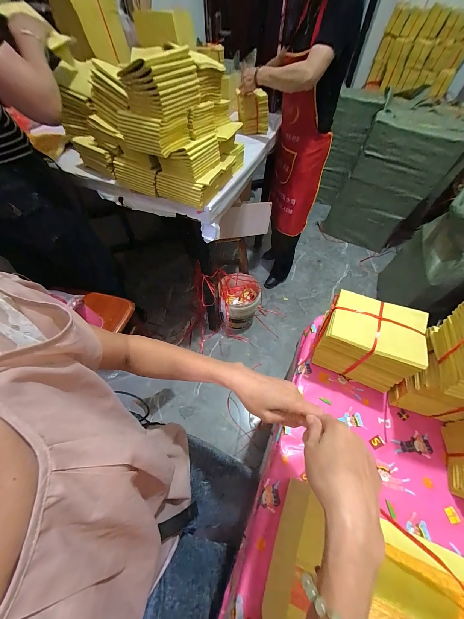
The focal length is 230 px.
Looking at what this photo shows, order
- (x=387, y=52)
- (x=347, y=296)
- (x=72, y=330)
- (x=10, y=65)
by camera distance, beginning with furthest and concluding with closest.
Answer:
(x=387, y=52) > (x=10, y=65) > (x=347, y=296) > (x=72, y=330)

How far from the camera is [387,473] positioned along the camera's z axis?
0.388 m

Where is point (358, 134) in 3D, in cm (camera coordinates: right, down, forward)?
(85.5, -116.6, 154.0)

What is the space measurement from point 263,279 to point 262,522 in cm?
152.0

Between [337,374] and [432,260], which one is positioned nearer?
[337,374]

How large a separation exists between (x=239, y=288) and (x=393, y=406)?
3.209ft

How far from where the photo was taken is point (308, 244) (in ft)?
5.883

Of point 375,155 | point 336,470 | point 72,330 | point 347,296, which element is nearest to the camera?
point 336,470

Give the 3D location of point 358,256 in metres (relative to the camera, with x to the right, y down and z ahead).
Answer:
(0.982, -0.404, 1.736)

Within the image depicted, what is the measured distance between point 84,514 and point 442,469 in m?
0.567

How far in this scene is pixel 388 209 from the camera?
1515 mm

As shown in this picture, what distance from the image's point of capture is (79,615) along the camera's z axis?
16.1cm

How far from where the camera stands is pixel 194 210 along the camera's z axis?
29.67 inches

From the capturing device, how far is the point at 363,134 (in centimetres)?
153.9

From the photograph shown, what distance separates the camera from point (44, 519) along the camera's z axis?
0.532 ft

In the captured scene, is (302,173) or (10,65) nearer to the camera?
(10,65)

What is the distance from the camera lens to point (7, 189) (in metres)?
0.694

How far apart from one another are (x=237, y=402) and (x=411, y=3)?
251.5 cm

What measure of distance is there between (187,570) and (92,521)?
0.408 meters

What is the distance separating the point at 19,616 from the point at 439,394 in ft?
1.800

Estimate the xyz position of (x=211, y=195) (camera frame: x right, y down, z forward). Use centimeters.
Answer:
(-6.0, -34.6, 71.3)

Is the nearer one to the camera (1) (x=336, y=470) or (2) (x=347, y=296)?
(1) (x=336, y=470)

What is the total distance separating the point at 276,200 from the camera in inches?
50.51
